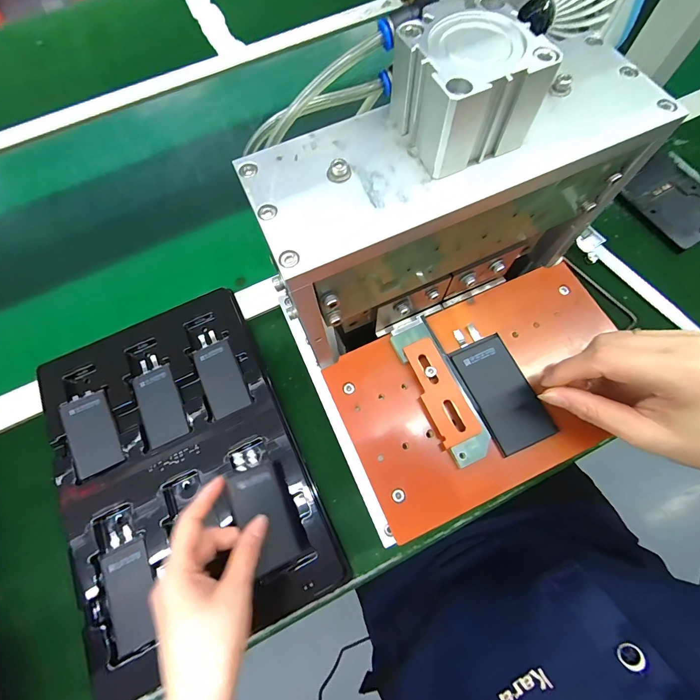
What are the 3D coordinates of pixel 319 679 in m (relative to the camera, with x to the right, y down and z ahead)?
(-0.049, 0.536, 0.595)

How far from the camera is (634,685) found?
18.3 centimetres

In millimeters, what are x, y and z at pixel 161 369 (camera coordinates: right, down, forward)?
(-212, 21, 402)

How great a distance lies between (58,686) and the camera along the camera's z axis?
0.317 metres

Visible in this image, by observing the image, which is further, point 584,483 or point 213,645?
point 584,483

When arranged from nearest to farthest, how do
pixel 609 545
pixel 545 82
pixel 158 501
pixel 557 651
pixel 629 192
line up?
1. pixel 545 82
2. pixel 557 651
3. pixel 158 501
4. pixel 609 545
5. pixel 629 192

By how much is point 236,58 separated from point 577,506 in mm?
872

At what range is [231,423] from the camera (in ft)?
1.233

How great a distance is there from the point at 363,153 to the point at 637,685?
0.301 m

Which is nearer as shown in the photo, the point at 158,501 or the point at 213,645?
the point at 213,645

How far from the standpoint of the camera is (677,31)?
0.367 metres

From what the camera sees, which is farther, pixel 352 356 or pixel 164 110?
pixel 164 110

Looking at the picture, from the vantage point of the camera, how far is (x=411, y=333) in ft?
0.933

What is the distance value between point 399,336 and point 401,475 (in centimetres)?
10.4

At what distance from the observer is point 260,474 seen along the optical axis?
1.082 feet

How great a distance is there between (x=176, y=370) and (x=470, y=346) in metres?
0.312

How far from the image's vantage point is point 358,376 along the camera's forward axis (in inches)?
11.16

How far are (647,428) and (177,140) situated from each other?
2.193 ft

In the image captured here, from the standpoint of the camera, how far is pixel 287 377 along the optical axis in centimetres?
40.5

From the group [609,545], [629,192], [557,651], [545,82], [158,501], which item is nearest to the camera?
[545,82]

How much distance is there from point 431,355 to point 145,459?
304 mm

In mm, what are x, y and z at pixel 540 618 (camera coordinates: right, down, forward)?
(116, 162, 221)

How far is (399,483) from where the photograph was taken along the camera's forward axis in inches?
10.23
